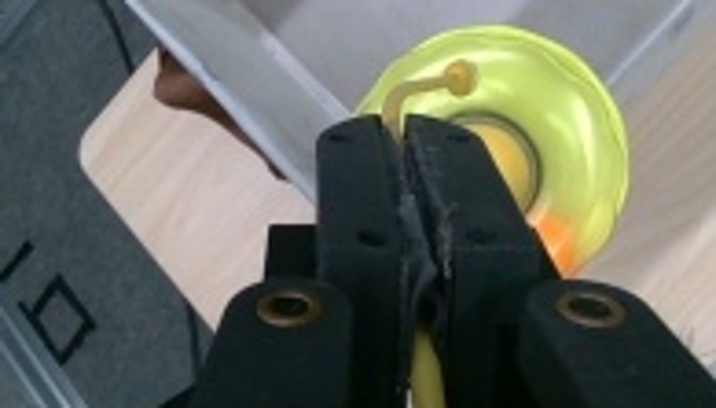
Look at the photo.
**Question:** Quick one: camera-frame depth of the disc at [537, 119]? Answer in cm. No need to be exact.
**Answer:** Roughly 17 cm

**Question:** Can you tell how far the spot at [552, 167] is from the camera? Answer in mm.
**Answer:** Roughly 169 mm

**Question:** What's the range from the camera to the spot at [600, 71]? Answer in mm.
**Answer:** Roughly 506 mm

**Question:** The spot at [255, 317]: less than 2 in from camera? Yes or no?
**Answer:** No

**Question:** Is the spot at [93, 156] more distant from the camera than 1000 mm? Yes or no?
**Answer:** No

